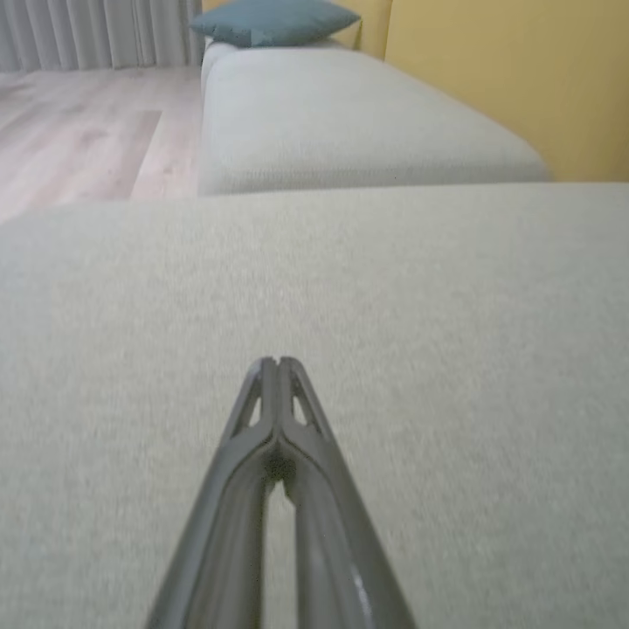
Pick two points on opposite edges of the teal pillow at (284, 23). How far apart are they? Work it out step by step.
Actual span ≈ 62.0 cm
Opposite edges: (190, 23), (353, 23)
Span in the image = 353 − 190 = 163 px
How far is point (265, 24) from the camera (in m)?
1.428
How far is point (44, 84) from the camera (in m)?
2.731
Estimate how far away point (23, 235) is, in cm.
39.5
